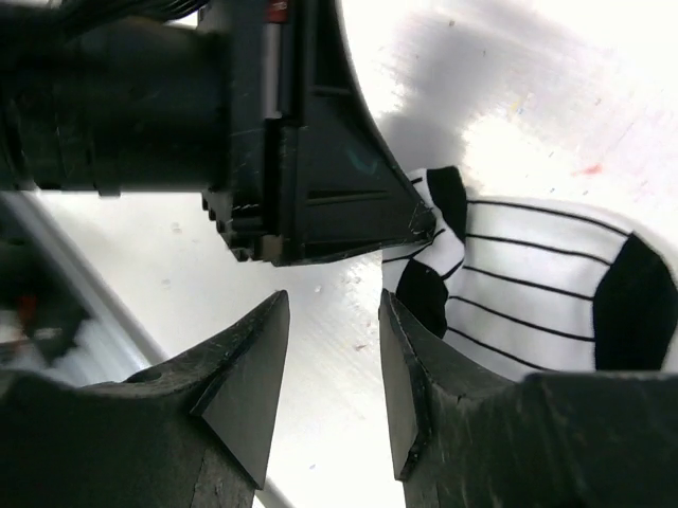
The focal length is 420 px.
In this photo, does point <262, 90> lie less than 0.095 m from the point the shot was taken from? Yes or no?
No.
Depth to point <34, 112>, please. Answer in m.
0.109
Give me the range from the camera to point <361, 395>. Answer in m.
0.233
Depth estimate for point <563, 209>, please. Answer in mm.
189
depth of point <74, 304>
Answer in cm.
34.4
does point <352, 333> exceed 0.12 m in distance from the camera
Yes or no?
Yes.
